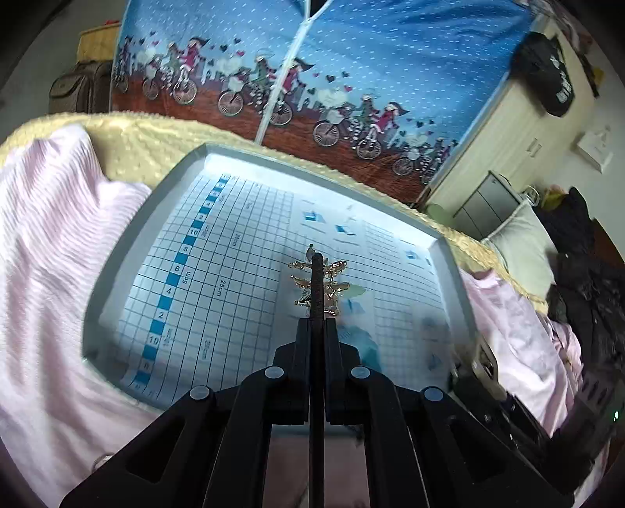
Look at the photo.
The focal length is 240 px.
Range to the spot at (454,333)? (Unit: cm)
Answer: 25 centimeters
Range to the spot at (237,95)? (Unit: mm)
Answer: 650 millimeters
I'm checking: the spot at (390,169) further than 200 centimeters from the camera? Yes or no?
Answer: No
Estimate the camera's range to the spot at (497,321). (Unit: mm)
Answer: 263 millimeters
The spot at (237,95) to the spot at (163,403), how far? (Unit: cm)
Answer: 88 centimeters
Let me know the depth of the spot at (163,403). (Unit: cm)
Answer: 11 centimeters
